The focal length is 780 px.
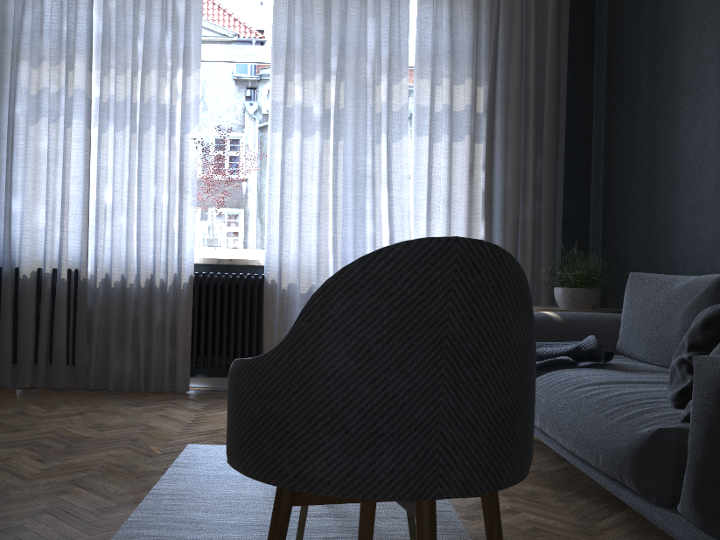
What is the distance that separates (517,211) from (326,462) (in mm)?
3651

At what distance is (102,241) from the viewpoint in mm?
4674

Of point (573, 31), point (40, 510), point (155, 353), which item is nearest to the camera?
point (40, 510)

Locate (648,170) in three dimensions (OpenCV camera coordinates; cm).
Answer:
(152, -53, 417)

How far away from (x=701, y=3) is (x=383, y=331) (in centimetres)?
309

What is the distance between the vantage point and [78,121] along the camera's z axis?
15.6ft

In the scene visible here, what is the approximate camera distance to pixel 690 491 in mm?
1670

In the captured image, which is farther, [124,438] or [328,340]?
[124,438]

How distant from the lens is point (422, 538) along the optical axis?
54.3 inches

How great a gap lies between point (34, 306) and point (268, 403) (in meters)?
3.78

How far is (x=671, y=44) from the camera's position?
155 inches

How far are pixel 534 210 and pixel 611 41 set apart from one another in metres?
1.11

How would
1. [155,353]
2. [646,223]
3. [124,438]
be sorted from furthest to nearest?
[155,353] → [646,223] → [124,438]

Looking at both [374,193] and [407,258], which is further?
[374,193]

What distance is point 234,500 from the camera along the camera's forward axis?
2.50 meters

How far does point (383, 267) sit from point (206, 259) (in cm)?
370

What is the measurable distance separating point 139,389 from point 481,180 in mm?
2460

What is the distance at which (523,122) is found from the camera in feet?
15.9

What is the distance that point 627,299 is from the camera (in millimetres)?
3425

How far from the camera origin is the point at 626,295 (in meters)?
3.46

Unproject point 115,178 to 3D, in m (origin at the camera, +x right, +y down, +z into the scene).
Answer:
(-1.50, -0.56, 4.68)

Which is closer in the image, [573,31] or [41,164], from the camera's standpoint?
[41,164]

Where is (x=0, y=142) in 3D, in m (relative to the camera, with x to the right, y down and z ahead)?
(-2.22, -0.79, 4.71)
